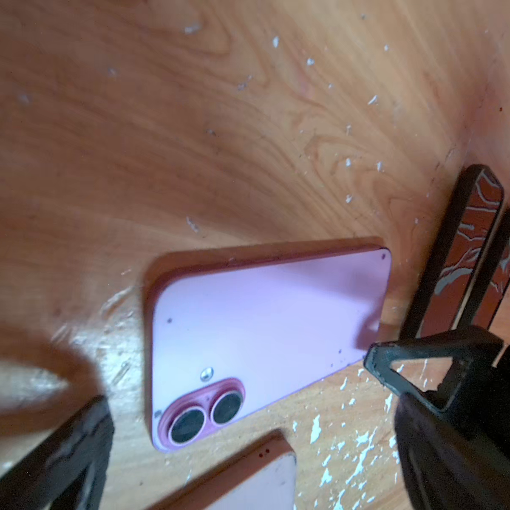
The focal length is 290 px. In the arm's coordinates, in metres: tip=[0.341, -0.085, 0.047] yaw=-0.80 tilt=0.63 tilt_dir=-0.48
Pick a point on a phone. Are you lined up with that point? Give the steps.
Phone: pixel (268, 326)
Spot straight below the gripper: (209, 364)
Offset right in the picture ~ 0.030 m
Offset up in the picture ~ 0.005 m
Picture right, in the arm's axes = (cos(yaw), sin(yaw)) = (cos(-0.80), sin(-0.80)) = (0.697, -0.717)
Picture up, in the arm's axes = (-sin(yaw), cos(yaw)) = (0.717, 0.697)
Move = offset right * picture right + offset up * picture up = 0.030 * (0.697, -0.717) + 0.005 * (0.717, 0.697) = (0.024, -0.018) m
New position = tip + move = (0.341, -0.085) + (0.024, -0.018) = (0.365, -0.103) m
Distance to move = sqrt(0.024**2 + (-0.018)**2) = 0.030 m
Lined up (within 0.02 m)? 0.030 >= 0.02, so no
